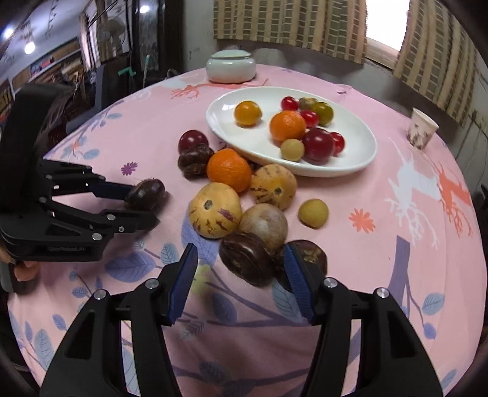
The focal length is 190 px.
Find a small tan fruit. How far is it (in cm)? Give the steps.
Pixel: (214, 211)
Endpoints: (192, 226), (238, 195)
Span in pixels = √((238 − 192)² + (226 − 195)²) = 55 px
Physical span ≈ 4.4 cm
Distance from the camera = focal length × physical span ÷ span in pixels = 190 × 4.4 ÷ 55 = 15.2 cm
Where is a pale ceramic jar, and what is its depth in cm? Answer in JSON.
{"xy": [229, 66], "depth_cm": 38.7}
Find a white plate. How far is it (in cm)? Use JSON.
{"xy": [253, 142], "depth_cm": 23.7}
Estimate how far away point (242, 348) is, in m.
0.10
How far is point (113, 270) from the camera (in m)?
0.13
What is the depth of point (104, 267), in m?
0.13
